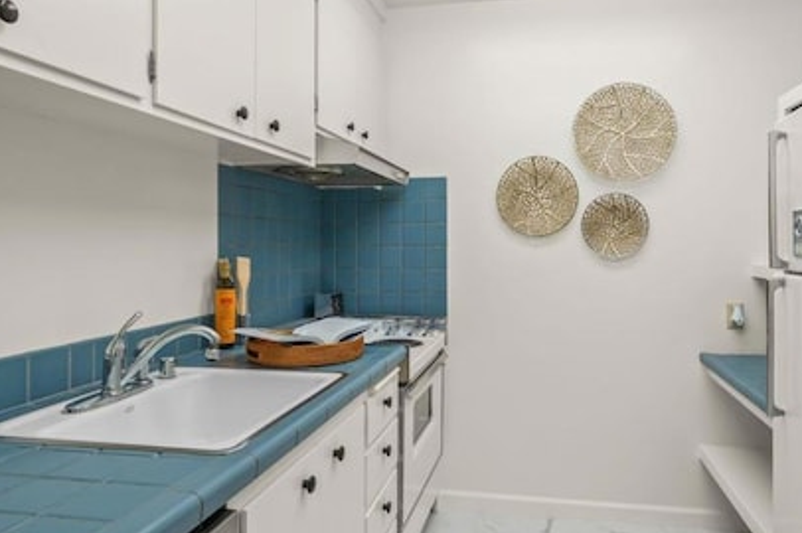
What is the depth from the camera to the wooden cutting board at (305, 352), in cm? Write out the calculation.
Edges: (247, 354), (364, 351)
Real span across the line of sight ≈ 33.2 cm
Apparent span = sqrt((364 - 247)^2 + (354 - 351)^2) = 117 px
Focal length ≈ 570 px
Depth = focal length * real span / apparent span = 570 * 33.2 / 117 = 161.7 cm
